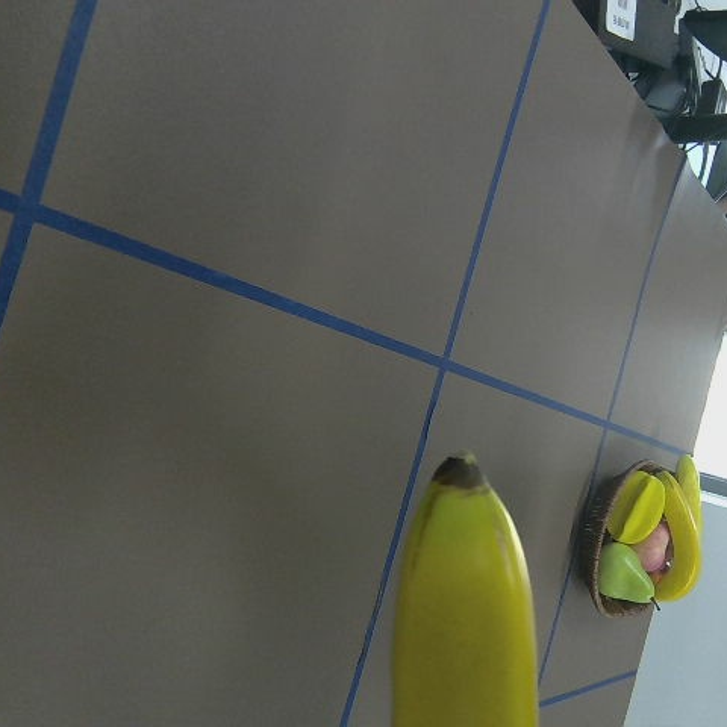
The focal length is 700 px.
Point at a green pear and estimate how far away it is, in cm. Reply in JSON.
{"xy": [623, 579], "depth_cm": 98.1}
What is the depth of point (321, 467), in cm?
57.3
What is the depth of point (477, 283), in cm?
68.9
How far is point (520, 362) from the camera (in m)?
0.772
